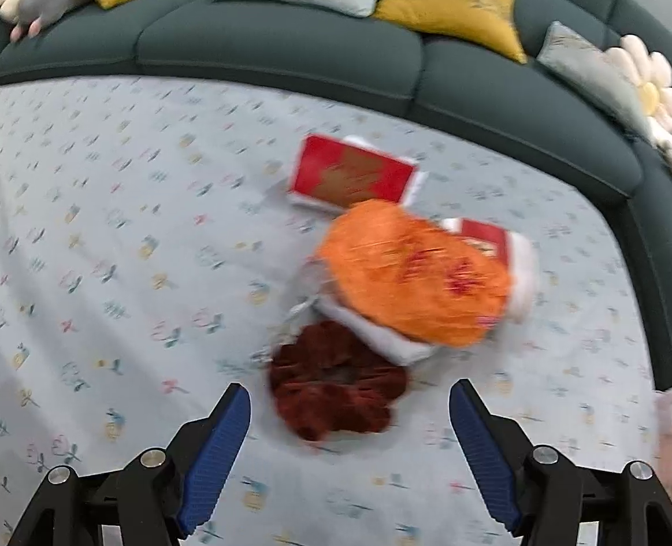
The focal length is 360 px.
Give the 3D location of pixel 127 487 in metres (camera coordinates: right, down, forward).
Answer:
(-0.048, 0.048, 0.059)

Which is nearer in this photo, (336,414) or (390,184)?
(336,414)

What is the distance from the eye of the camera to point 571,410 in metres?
0.233

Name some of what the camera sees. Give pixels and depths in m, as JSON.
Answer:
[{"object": "counter", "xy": [58, 262], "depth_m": 0.225}, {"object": "dark red velvet scrunchie", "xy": [338, 380], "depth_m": 0.210}]

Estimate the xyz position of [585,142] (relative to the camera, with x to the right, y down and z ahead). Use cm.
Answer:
(62.8, -34.3, 69.8)

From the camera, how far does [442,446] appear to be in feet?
0.679

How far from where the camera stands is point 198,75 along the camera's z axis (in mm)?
705

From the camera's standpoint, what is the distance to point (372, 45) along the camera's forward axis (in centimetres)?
68.1

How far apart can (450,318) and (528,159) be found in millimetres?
752

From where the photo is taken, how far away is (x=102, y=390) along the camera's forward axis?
0.609 ft

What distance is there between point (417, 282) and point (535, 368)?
132mm

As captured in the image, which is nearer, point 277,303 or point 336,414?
point 336,414

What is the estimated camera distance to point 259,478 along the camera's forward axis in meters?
0.178

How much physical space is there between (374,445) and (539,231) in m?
0.291

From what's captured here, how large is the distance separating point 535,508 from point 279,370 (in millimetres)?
165

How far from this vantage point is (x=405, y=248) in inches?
9.68

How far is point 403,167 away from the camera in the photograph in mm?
272

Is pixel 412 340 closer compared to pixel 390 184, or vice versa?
pixel 412 340
